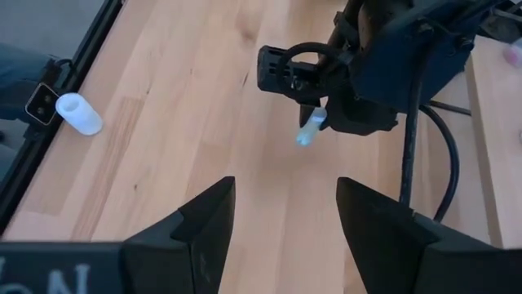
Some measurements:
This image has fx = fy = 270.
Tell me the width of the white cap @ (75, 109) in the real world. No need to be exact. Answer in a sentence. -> Side to side, the width of the white cap @ (75, 109) is about 3 centimetres.
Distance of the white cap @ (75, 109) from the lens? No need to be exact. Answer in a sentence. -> The white cap @ (75, 109) appears at a camera distance of 32 centimetres.
